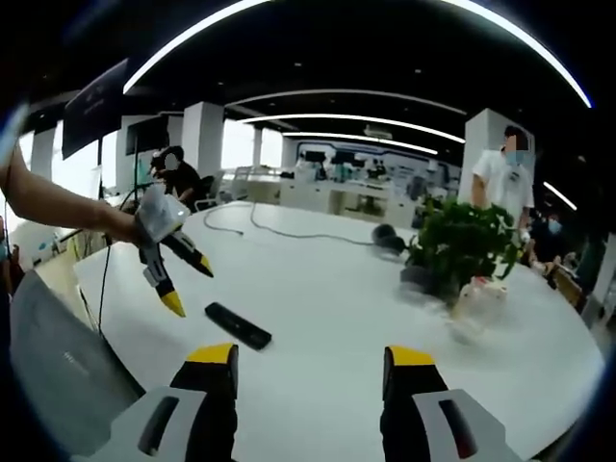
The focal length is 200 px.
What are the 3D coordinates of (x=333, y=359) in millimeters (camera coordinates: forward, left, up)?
(295, -42, -185)

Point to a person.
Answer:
[505, 183]

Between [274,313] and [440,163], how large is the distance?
6.174 metres

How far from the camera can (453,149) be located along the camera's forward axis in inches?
168.18

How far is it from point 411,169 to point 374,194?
3151 mm

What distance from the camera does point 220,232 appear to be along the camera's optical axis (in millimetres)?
778

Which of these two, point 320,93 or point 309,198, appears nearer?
point 309,198

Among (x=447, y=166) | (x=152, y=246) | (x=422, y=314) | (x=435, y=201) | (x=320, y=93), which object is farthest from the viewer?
(x=447, y=166)

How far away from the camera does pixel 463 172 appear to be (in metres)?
2.645

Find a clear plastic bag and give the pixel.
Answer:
(476, 303)

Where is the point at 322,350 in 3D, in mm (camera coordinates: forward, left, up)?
(312, -25, -176)

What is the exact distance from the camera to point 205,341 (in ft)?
0.968

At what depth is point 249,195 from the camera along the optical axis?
10.743 ft

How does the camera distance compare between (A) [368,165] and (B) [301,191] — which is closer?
(B) [301,191]

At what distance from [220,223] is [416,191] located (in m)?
3.059

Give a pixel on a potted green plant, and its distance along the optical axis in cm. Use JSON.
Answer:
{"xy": [462, 245], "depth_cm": 40.4}

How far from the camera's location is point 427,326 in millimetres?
364

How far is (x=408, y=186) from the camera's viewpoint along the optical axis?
3.071 metres

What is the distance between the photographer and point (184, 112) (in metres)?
2.744

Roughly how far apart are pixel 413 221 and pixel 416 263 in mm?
2316
